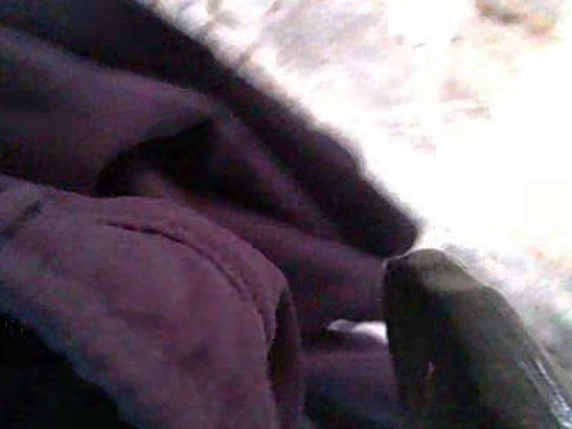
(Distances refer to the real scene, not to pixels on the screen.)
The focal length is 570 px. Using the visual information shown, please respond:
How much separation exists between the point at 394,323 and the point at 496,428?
0.026 metres

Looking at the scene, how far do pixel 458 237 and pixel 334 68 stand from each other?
0.356m

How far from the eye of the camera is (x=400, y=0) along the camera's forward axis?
3.022 feet

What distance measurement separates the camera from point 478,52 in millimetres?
829

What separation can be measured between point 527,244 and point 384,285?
0.686m

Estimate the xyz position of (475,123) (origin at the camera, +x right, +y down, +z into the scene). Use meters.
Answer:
(0.255, -0.123, 0.795)

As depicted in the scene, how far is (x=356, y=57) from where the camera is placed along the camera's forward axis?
36.46 inches

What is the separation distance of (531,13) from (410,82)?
18.0cm

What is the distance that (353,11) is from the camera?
37.77 inches

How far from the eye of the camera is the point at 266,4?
3.518ft

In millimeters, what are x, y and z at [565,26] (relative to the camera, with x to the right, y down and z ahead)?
(368, -248, 786)

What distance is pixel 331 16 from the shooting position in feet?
3.221

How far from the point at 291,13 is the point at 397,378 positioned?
3.351 feet

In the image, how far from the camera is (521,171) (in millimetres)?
746

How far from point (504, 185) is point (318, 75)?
360mm

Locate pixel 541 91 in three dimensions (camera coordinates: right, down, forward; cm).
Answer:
(33.2, -16.0, 77.0)

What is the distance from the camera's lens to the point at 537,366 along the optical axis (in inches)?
2.51

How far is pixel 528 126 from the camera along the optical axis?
2.495 feet
